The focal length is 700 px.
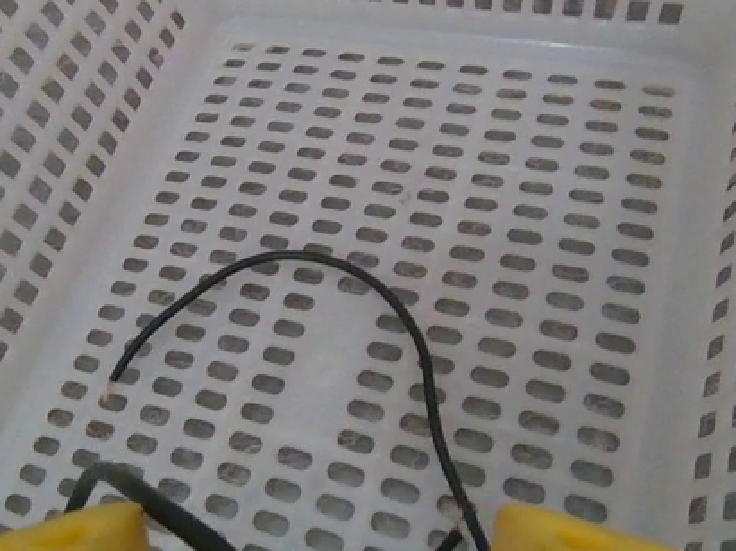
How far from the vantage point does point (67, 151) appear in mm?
232

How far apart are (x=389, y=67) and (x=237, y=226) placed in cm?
8.5

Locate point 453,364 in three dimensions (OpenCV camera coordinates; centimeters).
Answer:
(2.5, 2.6, 20.7)

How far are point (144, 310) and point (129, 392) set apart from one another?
2.9cm

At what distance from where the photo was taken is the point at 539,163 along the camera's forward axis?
0.235m

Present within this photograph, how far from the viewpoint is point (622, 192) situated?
0.739 feet

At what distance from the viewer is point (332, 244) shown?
0.760 ft

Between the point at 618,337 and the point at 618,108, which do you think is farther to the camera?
the point at 618,108

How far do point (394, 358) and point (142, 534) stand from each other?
12.7 cm

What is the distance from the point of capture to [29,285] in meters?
0.223

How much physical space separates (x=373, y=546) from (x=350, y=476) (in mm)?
20

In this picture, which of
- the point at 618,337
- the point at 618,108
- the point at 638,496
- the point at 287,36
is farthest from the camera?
the point at 287,36

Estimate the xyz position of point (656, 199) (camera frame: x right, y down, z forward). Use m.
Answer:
(0.089, -0.024, 0.223)

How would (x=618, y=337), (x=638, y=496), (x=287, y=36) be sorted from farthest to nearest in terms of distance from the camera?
(x=287, y=36) → (x=618, y=337) → (x=638, y=496)

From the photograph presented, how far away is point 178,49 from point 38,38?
63 mm

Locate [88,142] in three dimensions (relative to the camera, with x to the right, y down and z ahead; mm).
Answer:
(-98, -47, 239)

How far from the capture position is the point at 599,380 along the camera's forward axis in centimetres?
19.9

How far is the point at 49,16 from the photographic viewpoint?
22.1cm

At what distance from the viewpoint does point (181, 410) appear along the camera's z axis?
21.2 centimetres

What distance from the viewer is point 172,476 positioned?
20.2 centimetres

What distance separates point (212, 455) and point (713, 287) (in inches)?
5.84

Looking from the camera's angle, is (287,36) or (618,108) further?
(287,36)

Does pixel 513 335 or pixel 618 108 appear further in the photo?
pixel 618 108
